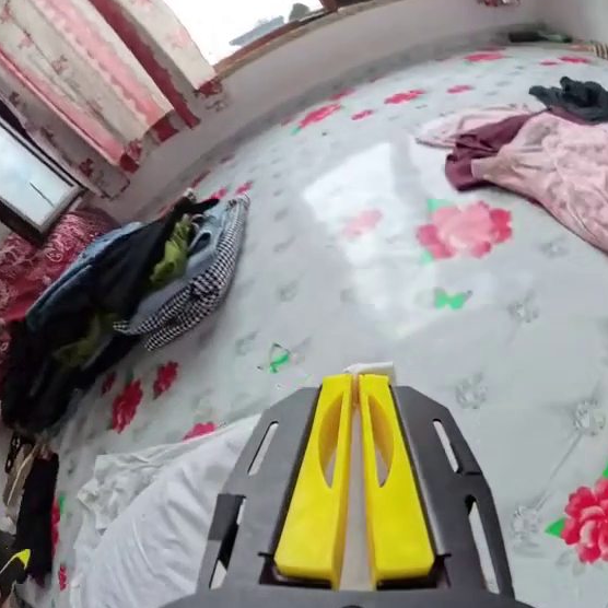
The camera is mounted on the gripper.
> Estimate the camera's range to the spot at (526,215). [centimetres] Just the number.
37.0
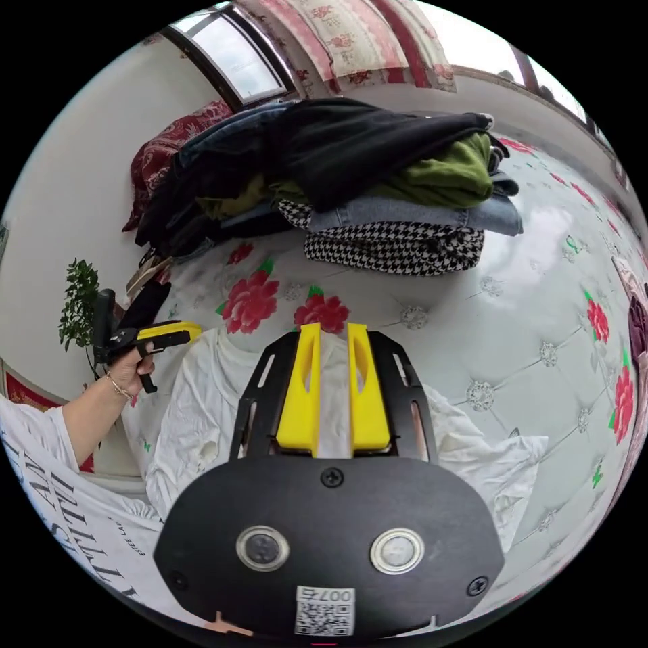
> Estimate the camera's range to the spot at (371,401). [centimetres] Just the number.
7.0
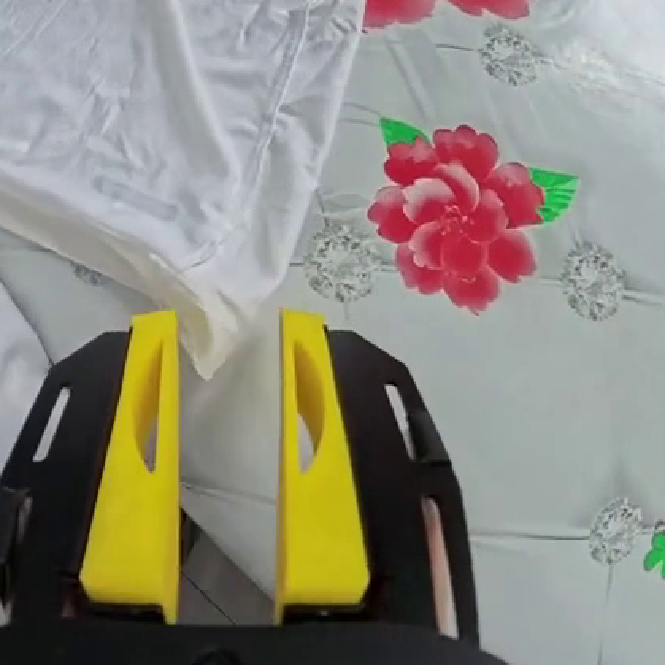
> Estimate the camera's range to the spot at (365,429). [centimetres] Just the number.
8.6
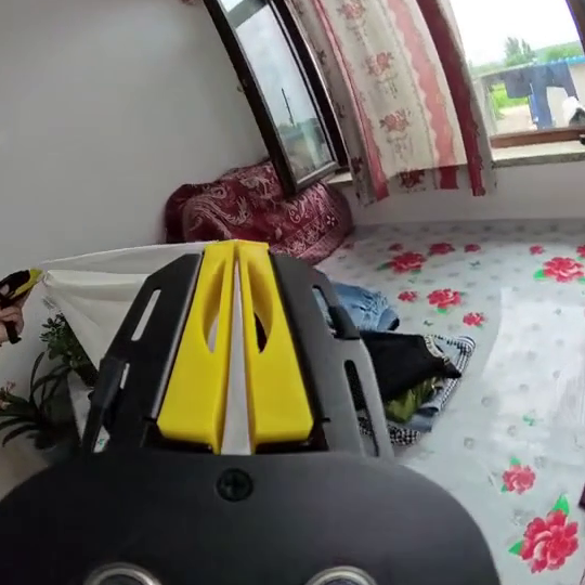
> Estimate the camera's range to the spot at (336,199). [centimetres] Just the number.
190.1
